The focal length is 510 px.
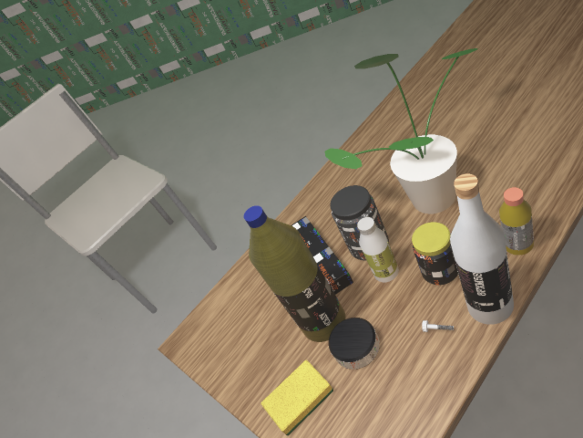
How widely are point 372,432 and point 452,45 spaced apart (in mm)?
1058

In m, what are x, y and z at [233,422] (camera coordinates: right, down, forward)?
(-0.198, 0.702, 1.796)

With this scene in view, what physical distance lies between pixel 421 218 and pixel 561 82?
480 millimetres

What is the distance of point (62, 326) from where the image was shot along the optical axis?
2.473 meters

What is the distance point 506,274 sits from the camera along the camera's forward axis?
75.6 centimetres

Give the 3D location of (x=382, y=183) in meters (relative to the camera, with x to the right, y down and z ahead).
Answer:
(0.204, -0.079, 1.143)

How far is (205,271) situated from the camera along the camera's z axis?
2346mm

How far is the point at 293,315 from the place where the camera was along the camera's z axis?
88.3 cm

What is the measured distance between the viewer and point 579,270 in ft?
5.431

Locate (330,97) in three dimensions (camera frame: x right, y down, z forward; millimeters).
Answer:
(221, -687, 2893)

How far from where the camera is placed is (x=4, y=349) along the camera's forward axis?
252.4cm

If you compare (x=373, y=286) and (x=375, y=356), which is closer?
(x=375, y=356)

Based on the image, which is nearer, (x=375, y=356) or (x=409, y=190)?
(x=375, y=356)

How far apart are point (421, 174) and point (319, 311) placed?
1.051 ft

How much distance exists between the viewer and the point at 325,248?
3.381ft

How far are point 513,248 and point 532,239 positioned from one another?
1.41 inches

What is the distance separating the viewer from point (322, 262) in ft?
3.313

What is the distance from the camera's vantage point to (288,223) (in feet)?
3.859

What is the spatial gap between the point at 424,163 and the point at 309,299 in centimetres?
34.9

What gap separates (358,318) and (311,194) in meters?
0.394
